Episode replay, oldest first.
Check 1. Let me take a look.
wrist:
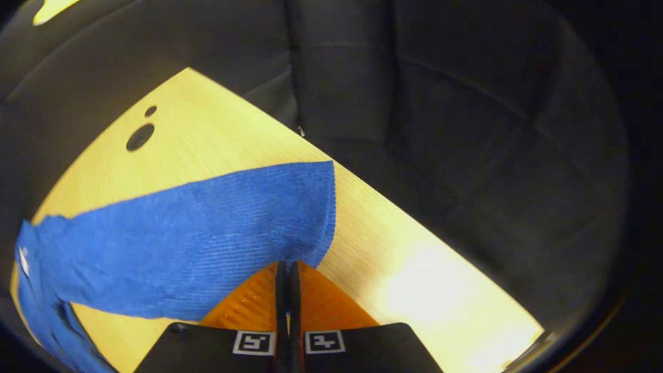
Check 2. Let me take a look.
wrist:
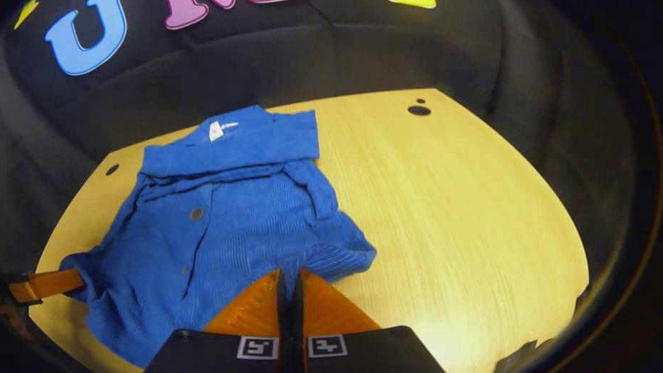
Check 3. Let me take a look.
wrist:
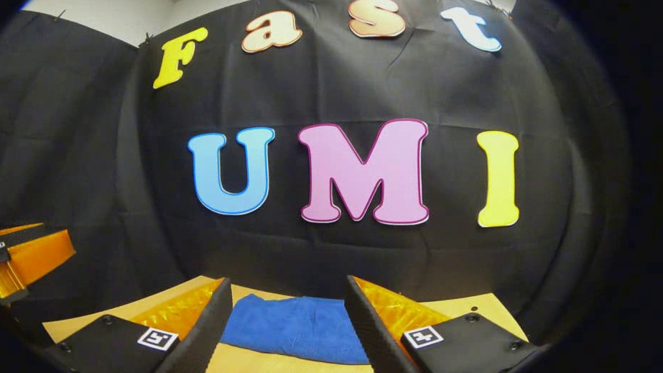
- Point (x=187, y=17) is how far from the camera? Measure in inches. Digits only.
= 26.9
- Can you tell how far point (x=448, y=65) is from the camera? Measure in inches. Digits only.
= 21.6
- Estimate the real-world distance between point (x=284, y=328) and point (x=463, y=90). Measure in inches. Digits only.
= 34.8
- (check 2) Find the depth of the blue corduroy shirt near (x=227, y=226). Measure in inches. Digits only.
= 10.1
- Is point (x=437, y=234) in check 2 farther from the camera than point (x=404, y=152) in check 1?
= No.
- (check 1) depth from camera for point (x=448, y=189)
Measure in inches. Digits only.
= 21.5
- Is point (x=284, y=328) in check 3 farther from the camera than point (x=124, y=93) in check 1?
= Yes.
